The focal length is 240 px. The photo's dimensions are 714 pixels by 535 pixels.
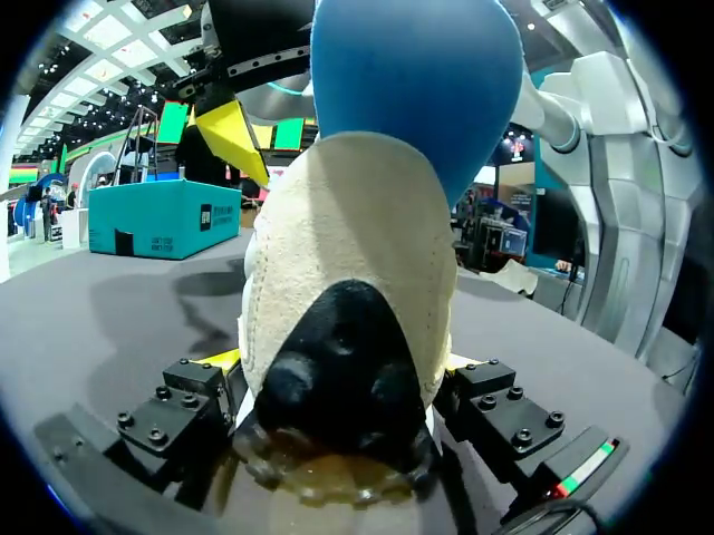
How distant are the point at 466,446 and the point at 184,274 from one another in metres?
0.356

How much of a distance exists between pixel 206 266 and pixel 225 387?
0.316 meters

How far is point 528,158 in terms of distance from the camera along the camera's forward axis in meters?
3.628

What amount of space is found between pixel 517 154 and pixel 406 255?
5932 mm

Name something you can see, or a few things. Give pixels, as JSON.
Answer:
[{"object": "insole", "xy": [413, 78]}]

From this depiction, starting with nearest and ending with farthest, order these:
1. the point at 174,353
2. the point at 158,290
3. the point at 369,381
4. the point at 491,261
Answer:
the point at 369,381
the point at 174,353
the point at 158,290
the point at 491,261

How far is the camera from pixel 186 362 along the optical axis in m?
0.067

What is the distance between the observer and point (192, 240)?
0.370 m

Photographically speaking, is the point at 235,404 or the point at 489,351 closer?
the point at 235,404

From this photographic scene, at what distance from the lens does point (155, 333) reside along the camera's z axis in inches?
5.26

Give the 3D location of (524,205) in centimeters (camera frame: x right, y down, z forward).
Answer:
(365.1, -128.3, 381.4)

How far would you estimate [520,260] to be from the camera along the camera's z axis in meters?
3.406

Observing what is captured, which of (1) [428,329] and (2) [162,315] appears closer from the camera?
(1) [428,329]

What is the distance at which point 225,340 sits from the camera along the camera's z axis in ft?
0.504

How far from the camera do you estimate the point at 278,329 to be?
0.060m

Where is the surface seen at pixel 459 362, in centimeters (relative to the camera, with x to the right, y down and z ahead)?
(4.5, 3.9, 8.4)

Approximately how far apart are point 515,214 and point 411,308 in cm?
539.4

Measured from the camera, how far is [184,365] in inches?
2.58
